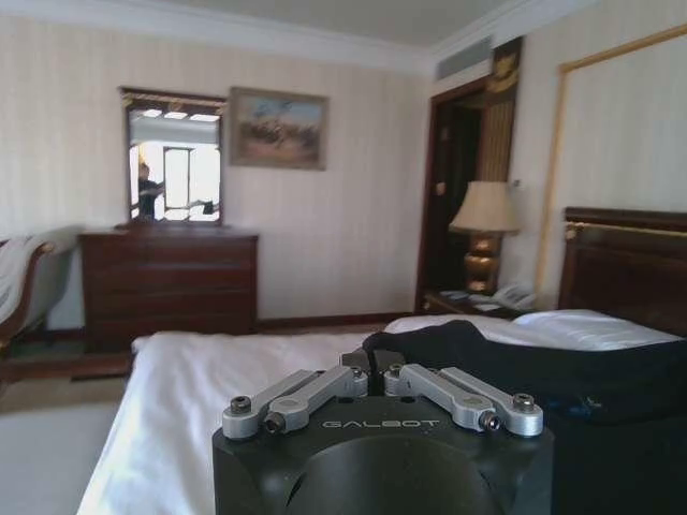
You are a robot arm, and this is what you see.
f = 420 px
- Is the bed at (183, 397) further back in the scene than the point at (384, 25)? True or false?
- false
